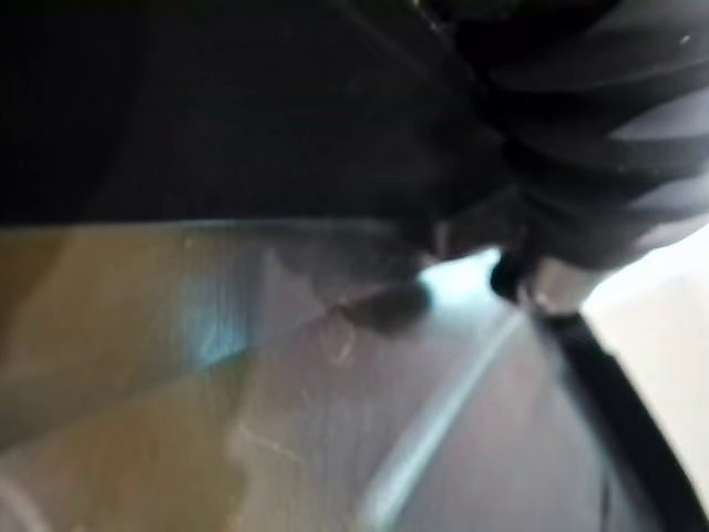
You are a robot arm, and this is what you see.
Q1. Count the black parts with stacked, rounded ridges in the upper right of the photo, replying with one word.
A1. One

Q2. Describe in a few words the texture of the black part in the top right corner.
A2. Ribbed, with rounded folds

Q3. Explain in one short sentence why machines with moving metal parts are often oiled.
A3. Oil reduces friction and wear between the moving parts.

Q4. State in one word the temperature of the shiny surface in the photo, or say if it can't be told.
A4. Unknown

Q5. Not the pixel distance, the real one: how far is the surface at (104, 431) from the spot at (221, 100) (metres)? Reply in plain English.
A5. Looks like 0.052 m.

